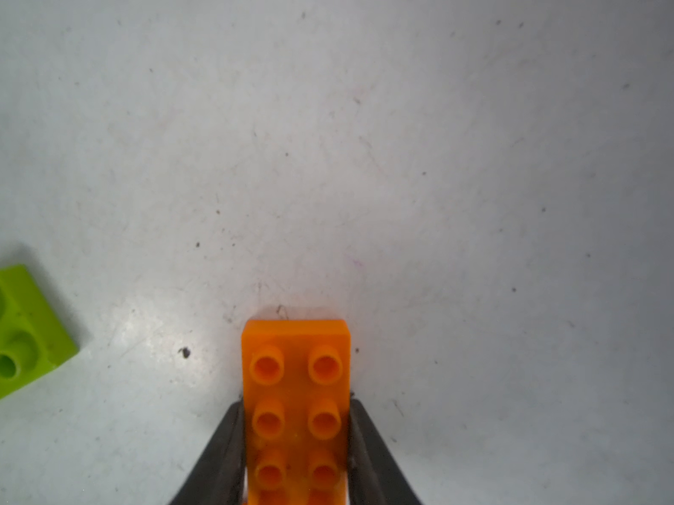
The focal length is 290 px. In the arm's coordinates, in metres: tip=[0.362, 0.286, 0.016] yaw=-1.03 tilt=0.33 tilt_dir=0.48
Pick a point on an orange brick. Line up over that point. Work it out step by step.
Orange brick: pixel (294, 375)
Where the gripper would land: (300, 419)
Gap right in the picture ≈ -0.003 m
Gap up in the picture ≈ 0.020 m
Picture right, in the arm's axes = (cos(yaw), sin(yaw)) = (cos(-1.03), sin(-1.03)) = (0.515, -0.857)
Picture up, in the arm's axes = (-sin(yaw), cos(yaw)) = (0.857, 0.515)
Move = gap right × picture right + gap up × picture up = -0.003 × (0.515, -0.857) + 0.020 × (0.857, 0.515) = (0.016, 0.013) m
New position = tip + move = (0.362, 0.286) + (0.016, 0.013) = (0.378, 0.299) m
Distance to move = √(0.016² + 0.013²) = 0.021 m
Lined up to begin with (within 0.02 m)? 0.021 ≥ 0.02, so no
